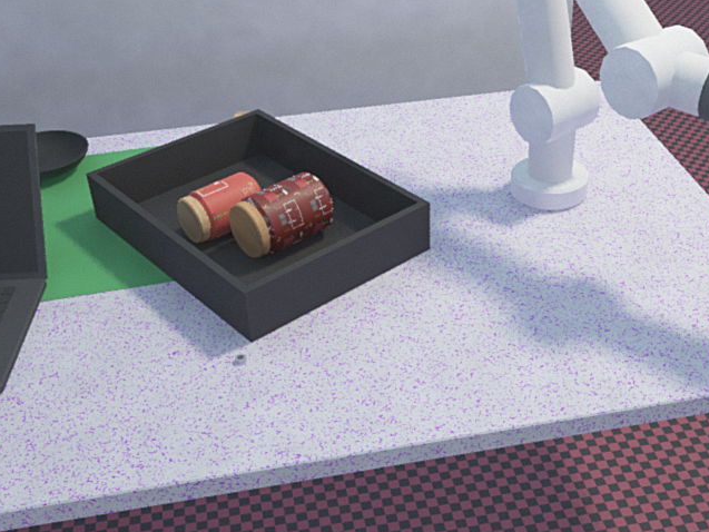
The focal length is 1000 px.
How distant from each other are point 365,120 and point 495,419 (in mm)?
759

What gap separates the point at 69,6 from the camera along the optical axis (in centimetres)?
180.2

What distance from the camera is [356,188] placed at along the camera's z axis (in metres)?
1.452

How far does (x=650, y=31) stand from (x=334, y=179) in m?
0.522

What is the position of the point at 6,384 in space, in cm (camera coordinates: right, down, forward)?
(-40.6, 13.9, 119.1)

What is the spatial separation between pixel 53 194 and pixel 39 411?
19.71 inches

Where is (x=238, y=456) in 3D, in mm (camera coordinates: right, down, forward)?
(-124, 204, 1079)

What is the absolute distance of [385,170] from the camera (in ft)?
5.169

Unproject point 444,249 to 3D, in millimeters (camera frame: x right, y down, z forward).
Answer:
(125, -22, 1385)

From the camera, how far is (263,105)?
6.453 ft

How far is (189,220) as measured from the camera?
1.399 metres

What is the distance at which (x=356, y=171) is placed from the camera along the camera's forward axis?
1434 millimetres

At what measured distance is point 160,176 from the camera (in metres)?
1.526

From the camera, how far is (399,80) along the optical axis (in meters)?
1.985

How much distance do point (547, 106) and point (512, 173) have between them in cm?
14.9

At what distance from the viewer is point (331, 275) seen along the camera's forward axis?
50.30 inches
